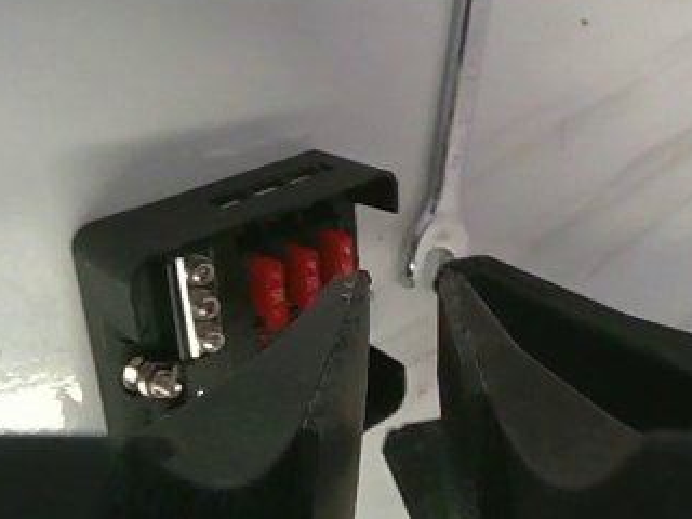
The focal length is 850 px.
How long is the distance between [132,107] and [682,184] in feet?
1.078

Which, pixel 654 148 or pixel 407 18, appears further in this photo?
pixel 654 148

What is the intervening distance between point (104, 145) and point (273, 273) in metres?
0.055

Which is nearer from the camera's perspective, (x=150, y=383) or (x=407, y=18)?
(x=150, y=383)

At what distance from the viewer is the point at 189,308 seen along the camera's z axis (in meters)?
0.222

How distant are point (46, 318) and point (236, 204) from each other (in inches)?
2.25

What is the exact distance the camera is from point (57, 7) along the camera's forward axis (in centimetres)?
20.3

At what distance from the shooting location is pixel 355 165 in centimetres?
25.3

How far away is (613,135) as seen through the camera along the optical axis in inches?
15.22

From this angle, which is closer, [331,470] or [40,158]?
[331,470]

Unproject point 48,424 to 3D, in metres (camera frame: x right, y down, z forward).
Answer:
(-0.080, 0.044, 0.238)

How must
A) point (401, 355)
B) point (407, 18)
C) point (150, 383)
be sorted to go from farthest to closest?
point (401, 355) → point (407, 18) → point (150, 383)

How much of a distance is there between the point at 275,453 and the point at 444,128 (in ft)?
0.796

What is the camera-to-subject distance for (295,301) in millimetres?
239

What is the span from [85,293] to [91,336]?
0.046ft

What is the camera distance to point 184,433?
0.267 ft

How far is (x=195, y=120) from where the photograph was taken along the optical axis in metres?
0.238

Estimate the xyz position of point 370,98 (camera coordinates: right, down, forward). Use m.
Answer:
(0.008, -0.054, 0.279)

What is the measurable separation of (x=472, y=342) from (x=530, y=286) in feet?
0.275

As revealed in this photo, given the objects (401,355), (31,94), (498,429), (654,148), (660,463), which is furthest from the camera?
(654,148)

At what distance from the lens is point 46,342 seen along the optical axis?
9.03 inches

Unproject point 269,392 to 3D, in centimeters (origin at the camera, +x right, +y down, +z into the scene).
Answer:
(-0.8, 1.4, 9.3)

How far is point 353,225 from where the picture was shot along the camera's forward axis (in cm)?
25.6
